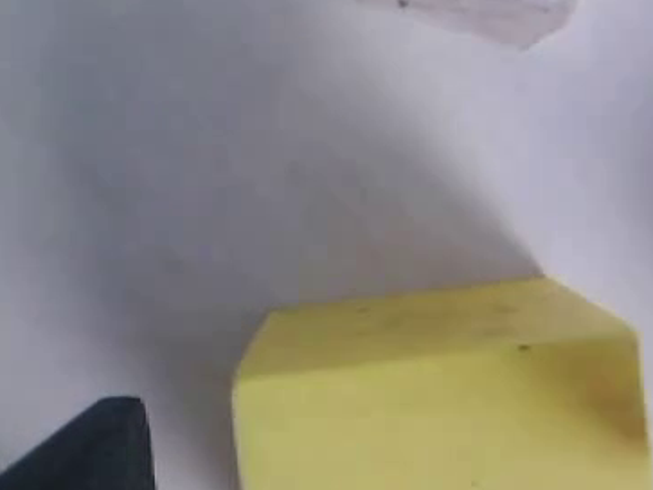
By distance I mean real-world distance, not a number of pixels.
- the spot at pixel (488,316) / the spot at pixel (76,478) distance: 7.5 cm
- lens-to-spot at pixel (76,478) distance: 9.9 cm
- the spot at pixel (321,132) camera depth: 18.3 cm
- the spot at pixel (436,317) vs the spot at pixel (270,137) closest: the spot at pixel (436,317)
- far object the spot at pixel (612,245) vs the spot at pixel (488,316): the spot at pixel (612,245)
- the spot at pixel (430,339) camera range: 13.6 cm
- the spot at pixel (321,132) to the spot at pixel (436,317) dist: 5.0 cm
